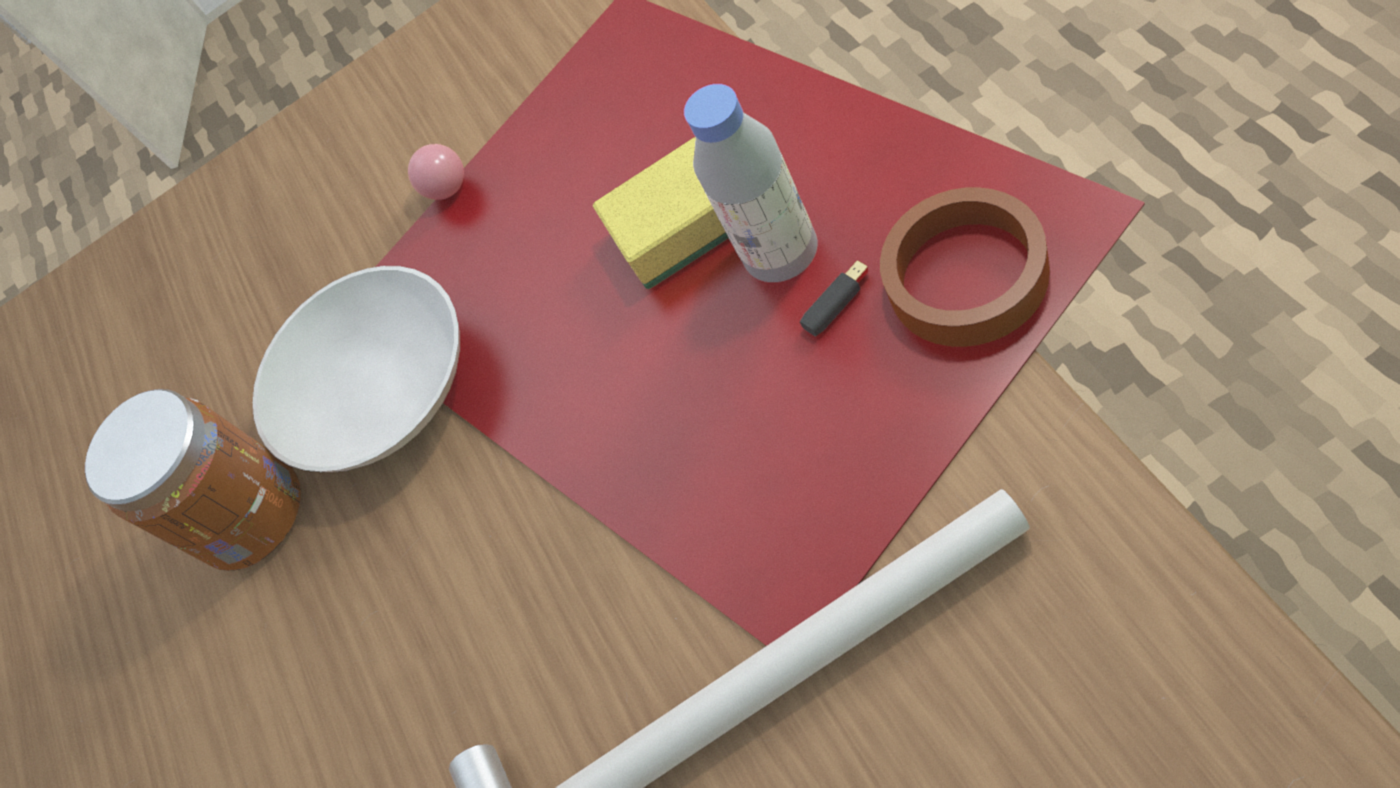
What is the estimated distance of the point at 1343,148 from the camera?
58.86 inches

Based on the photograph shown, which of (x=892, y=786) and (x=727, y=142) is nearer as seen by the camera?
(x=892, y=786)

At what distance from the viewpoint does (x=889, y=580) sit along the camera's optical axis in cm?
64.2

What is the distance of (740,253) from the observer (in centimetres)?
77.0

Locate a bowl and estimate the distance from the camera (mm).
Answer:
[357, 370], 859 mm

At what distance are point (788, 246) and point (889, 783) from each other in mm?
318

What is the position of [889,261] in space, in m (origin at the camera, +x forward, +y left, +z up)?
(0.733, -0.112, 0.078)

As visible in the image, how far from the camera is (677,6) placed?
0.936 metres

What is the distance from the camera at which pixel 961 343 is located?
0.715 metres

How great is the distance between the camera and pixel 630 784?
642 mm

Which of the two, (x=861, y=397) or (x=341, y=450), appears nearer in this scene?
(x=861, y=397)

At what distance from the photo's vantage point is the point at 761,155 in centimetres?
69.7

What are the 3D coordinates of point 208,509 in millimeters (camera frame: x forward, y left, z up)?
(755, 299, -70)

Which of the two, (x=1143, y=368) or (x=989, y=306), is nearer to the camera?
(x=989, y=306)

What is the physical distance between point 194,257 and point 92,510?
0.709 ft

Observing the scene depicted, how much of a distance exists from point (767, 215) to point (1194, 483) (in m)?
0.838

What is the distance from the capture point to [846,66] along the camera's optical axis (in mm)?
1818

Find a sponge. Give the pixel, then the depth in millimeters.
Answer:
[662, 217], 792 millimeters

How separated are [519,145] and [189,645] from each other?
415mm
